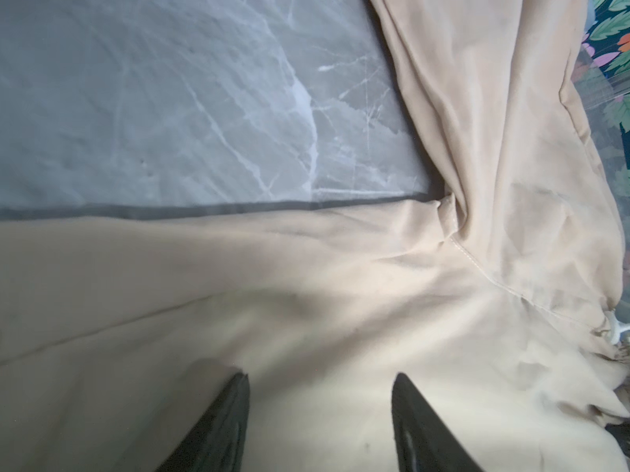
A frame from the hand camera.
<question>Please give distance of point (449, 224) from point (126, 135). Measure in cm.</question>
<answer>Roughly 16.6 cm in a straight line.</answer>
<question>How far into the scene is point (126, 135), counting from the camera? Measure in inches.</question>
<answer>It's 3.6 in away.</answer>
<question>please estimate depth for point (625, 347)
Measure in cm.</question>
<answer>Around 28.6 cm.</answer>
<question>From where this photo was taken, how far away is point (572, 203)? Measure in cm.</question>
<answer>About 25.3 cm.</answer>
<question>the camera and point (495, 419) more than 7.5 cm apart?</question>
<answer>yep</answer>
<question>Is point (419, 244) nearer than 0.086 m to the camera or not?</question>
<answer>nope</answer>
